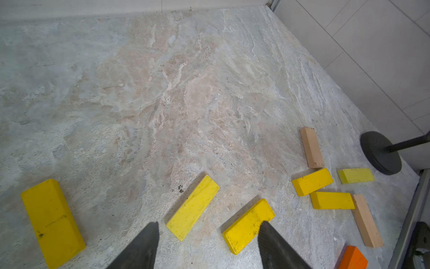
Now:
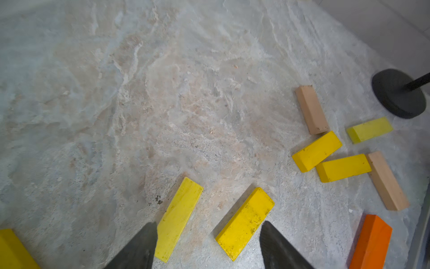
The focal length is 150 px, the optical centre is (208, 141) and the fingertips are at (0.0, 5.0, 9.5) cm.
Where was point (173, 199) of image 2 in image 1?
[194, 190]
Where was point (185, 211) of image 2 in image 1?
[202, 202]
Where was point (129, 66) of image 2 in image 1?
[173, 77]
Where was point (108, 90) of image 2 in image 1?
[154, 92]
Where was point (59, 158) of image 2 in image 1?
[106, 134]
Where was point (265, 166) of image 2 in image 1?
[269, 184]
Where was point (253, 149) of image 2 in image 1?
[261, 167]
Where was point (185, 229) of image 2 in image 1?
[199, 218]
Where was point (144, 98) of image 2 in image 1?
[181, 105]
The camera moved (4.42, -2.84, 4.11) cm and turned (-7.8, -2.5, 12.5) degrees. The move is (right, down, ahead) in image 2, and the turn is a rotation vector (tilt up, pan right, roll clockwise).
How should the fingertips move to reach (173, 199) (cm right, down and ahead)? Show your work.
Same point in image 1: (194, 190)
Lens distortion: small
With the camera's turn undone = (194, 190) rotated by (7.8, 2.5, -12.5) degrees = (209, 169)
Parallax in x = 209 − 173 = 36 px
Pixels from centre = 209 − 208 = 1 px
Depth = (focal length × move right − pixels from centre × move ahead) ÷ parallax = (150 × 4.42 − 1 × 4.11) ÷ 36 = (663 − 4.11) ÷ 36 = 658.89 ÷ 36 = 18.3 cm
Right of the camera ≈ -4.3 cm
Down from the camera ≈ 6.6 cm
Offset = (right, down, depth) − fingertips = (-4.3, 6.6, 18.3) − (0.0, 5.0, 9.5) = (-4.3, 1.6, 8.8) cm
Between the fingers? no
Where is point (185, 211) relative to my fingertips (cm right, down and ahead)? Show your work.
Same point in image 1: (202, 202)
Lens distortion: small
With the camera's turn undone = (202, 202) rotated by (7.8, 2.5, -12.5) degrees = (219, 179)
Parallax in x = 219 − 185 = 34 px
Pixels from centre = 219 − 208 = 11 px
Depth = (focal length × move right − pixels from centre × move ahead) ÷ parallax = (150 × 4.42 − 11 × 4.11) ÷ 34 = (663 − 45.21) ÷ 34 = 617.79 ÷ 34 = 18.2 cm
Right of the camera ≈ -2.8 cm
Down from the camera ≈ 7.9 cm
Offset = (right, down, depth) − fingertips = (-2.8, 7.9, 18.2) − (0.0, 5.0, 9.5) = (-2.8, 2.9, 8.7) cm
Between the fingers? no
